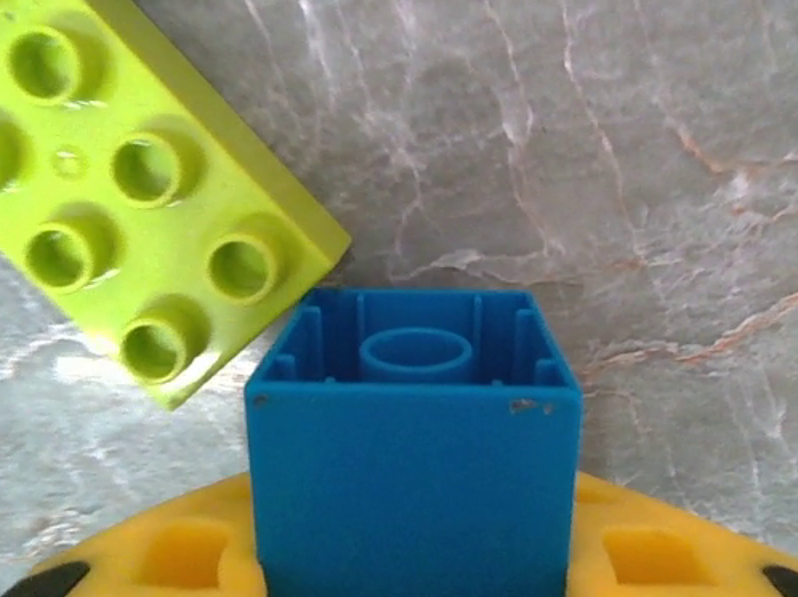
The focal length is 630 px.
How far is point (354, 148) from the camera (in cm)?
9.5
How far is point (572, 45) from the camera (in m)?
0.090
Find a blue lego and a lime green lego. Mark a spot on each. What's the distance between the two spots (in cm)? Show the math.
Blue lego: at (414, 415), depth ≈ 5.8 cm
Lime green lego: at (61, 124), depth ≈ 7.6 cm
Difference across the image ≈ 5.3 cm
Depth difference = 7.6 - 5.8 = 1.8 cm
Straight-line distance = sqrt(difference across the image^2 + depth difference^2) = sqrt(5.3^2 + 1.8^2) = 5.6 cm
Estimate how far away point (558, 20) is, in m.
0.090
